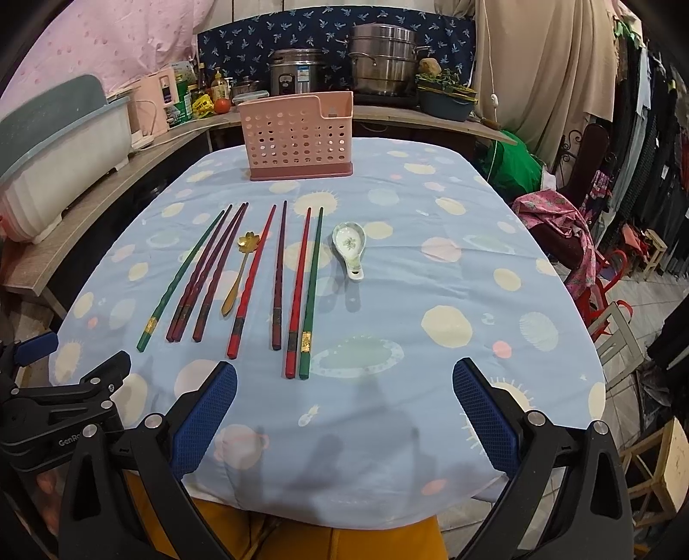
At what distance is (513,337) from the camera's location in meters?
0.213

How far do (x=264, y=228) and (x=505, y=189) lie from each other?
1.071 metres

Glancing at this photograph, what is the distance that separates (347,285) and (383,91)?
3.180ft

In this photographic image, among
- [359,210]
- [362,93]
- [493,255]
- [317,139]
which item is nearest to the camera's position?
[493,255]

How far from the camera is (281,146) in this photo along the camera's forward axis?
388mm

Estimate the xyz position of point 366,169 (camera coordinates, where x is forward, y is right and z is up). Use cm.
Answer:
(45.2, 3.6, 21.9)

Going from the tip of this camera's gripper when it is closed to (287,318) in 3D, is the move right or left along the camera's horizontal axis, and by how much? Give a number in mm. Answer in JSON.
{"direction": "left", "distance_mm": 53}

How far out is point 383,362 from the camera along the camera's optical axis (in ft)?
0.664

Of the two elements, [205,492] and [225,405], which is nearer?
[225,405]

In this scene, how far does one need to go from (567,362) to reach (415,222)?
249 millimetres

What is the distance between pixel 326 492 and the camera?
0.448 feet

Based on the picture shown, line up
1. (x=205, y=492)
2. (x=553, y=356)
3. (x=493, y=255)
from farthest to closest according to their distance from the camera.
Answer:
(x=493, y=255) > (x=553, y=356) > (x=205, y=492)

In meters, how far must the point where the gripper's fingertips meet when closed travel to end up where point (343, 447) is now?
0.076

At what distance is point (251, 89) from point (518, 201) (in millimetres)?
1297

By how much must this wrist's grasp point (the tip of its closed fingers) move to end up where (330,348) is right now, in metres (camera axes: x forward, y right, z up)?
(0.083, -0.014, -0.011)

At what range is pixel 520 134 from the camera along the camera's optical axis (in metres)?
1.064

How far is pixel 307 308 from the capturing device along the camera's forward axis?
23.4cm

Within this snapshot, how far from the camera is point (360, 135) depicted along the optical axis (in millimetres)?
853

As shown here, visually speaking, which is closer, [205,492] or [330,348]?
[205,492]

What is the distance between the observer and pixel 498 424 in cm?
6.8

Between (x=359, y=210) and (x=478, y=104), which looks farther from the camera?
(x=478, y=104)

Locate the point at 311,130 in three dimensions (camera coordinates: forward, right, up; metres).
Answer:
(0.368, -0.055, 0.251)

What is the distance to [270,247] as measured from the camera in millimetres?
298

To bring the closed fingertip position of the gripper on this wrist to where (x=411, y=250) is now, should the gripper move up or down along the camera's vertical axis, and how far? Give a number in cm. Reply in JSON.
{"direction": "up", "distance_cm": 8.0}

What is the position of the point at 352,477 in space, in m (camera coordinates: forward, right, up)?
(0.144, 0.004, -0.123)

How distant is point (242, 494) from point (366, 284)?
212 millimetres

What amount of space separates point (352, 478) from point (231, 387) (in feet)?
0.349
